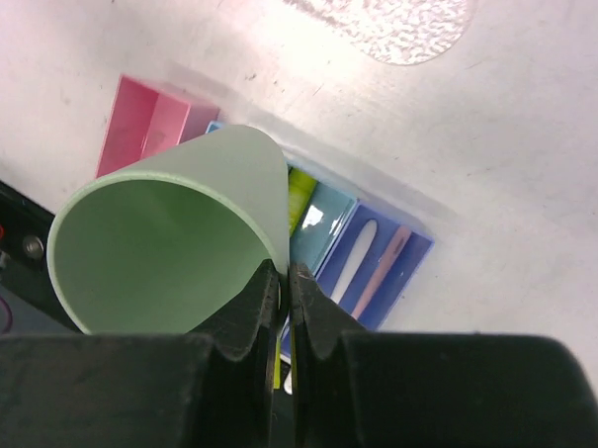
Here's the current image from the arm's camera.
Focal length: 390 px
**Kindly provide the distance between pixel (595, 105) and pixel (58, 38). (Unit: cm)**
55

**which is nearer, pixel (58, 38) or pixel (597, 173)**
pixel (597, 173)

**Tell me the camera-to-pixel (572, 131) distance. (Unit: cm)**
36

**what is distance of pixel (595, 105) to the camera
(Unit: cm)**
35

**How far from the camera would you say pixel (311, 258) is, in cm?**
43

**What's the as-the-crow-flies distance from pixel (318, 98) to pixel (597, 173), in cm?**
27

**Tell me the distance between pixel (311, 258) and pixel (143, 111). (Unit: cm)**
24

